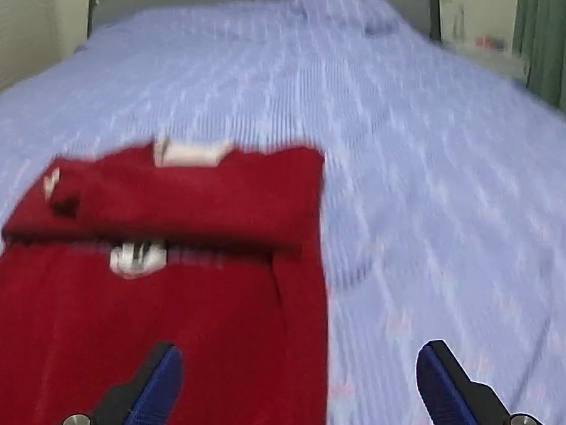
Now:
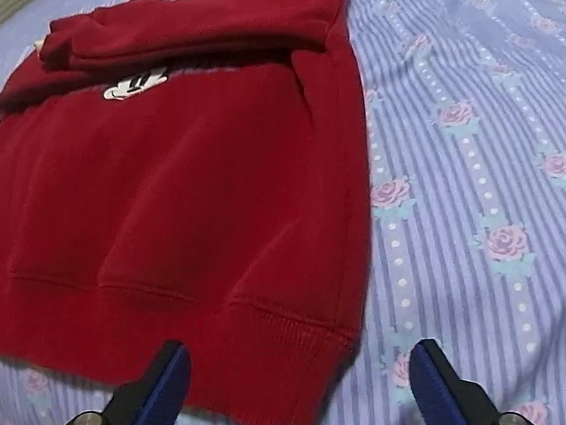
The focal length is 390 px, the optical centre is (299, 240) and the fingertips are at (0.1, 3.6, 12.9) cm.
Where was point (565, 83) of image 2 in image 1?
[494, 281]
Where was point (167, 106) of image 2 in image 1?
[168, 298]
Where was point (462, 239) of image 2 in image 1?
out of view
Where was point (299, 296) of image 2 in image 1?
out of view
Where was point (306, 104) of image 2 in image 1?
[283, 312]
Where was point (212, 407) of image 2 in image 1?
out of view
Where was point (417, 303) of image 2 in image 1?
out of view
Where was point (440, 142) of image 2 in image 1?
[383, 347]
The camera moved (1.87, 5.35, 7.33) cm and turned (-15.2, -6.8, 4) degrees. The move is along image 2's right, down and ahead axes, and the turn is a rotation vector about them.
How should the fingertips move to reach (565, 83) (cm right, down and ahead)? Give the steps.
Same point in image 1: (494, 281)
Lens distortion: too large to triangulate
Depth ≈ 21.1 cm
Right of the camera ≈ 18.7 cm
Down from the camera ≈ -11.1 cm
From the fingertips = (right, down, depth) − fingertips = (18.7, -11.1, 21.1) − (0.1, 3.6, 12.9) = (18.6, -14.7, 8.2) cm
Is that point where the fingertips would close? no
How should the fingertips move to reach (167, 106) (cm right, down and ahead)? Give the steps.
Same point in image 1: (168, 298)
Lens distortion: too large to triangulate
Depth ≈ 22.9 cm
Right of the camera ≈ -8.5 cm
Down from the camera ≈ -8.6 cm
From the fingertips = (right, down, depth) − fingertips = (-8.5, -8.6, 22.9) − (0.1, 3.6, 12.9) = (-8.6, -12.2, 10.0) cm
Is that point where the fingertips would close? no
